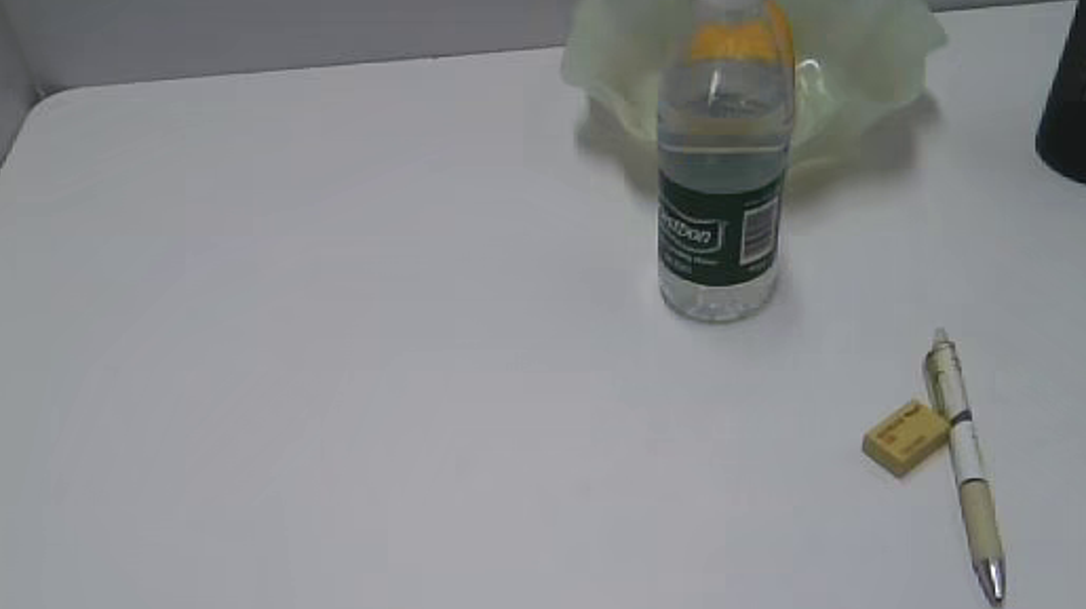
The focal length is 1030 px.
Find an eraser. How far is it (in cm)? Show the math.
Position in the image: (912, 430)
Endpoints: (890, 417), (922, 459)
Apparent span = √((922 - 890)² + (459 - 417)²) = 53 px
Actual span ≈ 2.2 cm
Distance = focal length · actual span / apparent span = 1030 · 2.2 / 53 = 42.8 cm
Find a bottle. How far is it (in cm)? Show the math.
Position in the image: (724, 112)
Endpoints: (658, 144), (787, 144)
Apparent span = 787 - 658 = 129 px
Actual span ≈ 5.5 cm
Distance = focal length · actual span / apparent span = 1030 · 5.5 / 129 = 43.9 cm
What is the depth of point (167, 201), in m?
0.595
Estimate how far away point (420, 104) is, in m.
0.651
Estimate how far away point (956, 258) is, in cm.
53.2
